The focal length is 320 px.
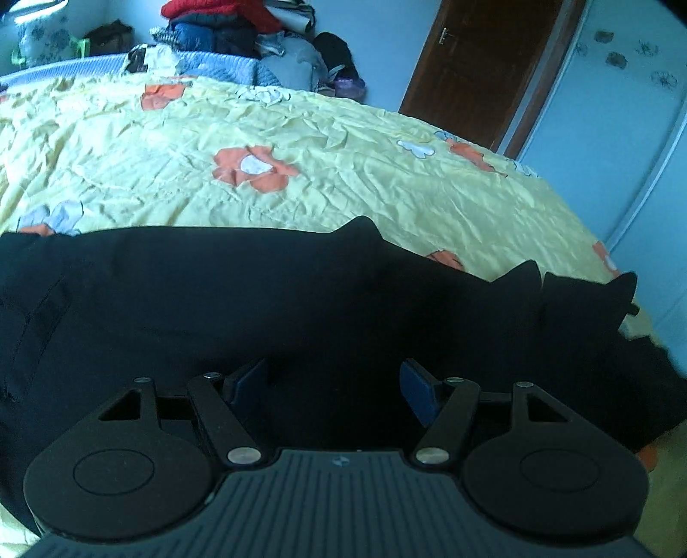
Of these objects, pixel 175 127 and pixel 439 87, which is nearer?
pixel 175 127

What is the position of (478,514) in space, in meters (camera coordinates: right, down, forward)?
(0.024, 0.039, 0.042)

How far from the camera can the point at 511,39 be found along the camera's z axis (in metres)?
1.682

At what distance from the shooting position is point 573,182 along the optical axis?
935mm

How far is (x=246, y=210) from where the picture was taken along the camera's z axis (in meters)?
0.258

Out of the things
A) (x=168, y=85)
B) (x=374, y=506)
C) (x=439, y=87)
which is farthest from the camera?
(x=439, y=87)

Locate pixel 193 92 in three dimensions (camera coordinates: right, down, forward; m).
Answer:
(-0.261, -0.348, 0.454)

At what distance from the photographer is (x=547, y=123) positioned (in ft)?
3.612

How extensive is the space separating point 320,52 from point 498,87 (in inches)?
56.90

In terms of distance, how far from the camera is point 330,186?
1.042 ft

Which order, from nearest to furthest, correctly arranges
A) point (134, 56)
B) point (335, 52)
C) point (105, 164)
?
1. point (105, 164)
2. point (134, 56)
3. point (335, 52)

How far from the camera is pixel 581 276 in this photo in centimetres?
35.3

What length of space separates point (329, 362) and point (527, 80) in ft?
9.409

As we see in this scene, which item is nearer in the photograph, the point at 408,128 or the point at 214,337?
the point at 214,337

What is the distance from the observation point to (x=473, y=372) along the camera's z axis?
0.191 meters

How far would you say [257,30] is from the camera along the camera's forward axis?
137.7 centimetres

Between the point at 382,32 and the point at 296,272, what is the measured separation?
2.527 meters

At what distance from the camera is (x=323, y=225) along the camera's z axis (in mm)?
269

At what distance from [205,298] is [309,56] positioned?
2020mm

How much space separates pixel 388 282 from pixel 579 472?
170 millimetres

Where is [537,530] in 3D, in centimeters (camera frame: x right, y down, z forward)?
(3.3, 4.0, 3.4)

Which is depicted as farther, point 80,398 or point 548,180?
point 548,180

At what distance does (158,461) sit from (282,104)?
57.1 centimetres
